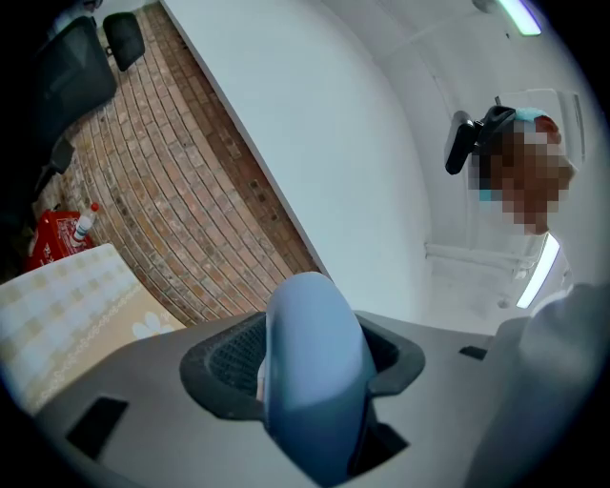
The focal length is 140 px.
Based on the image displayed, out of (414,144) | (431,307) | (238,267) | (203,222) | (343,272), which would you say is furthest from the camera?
(431,307)

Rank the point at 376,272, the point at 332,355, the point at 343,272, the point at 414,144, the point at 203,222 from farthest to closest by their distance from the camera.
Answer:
1. the point at 414,144
2. the point at 376,272
3. the point at 343,272
4. the point at 203,222
5. the point at 332,355

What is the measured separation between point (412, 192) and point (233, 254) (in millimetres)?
1658

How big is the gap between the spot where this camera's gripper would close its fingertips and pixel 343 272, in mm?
808

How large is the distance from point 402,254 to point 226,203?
1.51 meters

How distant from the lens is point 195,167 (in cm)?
55.8

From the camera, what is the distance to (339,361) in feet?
0.21

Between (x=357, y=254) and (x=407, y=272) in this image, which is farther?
(x=407, y=272)

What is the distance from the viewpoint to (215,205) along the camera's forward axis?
63.5 cm

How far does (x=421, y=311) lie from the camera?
6.666ft

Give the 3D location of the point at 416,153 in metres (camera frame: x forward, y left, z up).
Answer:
(1.239, -1.257, 1.015)

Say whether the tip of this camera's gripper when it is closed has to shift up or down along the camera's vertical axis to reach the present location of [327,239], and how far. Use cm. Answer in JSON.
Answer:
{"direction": "up", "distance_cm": 7.2}

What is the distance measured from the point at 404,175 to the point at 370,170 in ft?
1.82

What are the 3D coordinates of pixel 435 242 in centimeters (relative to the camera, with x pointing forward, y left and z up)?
(177.0, -199.2, 0.9)

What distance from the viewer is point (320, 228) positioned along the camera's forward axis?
75.0 cm

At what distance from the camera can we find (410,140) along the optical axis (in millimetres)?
1165

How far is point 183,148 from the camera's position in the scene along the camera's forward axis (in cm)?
50.8

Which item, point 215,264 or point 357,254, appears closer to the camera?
point 215,264

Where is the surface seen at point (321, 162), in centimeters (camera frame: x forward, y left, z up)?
(69.8, -8.7, 42.6)

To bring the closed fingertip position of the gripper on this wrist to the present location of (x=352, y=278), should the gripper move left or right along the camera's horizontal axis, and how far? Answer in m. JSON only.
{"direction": "right", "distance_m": 0.305}

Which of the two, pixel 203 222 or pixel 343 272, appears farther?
pixel 343 272

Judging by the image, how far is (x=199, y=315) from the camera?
64.2 cm

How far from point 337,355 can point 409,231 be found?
159.2cm

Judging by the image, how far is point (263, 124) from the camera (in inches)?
21.15

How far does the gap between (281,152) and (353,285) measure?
89.8cm

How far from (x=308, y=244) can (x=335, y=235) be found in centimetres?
15.9

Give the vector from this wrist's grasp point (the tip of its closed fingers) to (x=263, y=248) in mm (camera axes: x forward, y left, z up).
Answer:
(675, 241, 25)
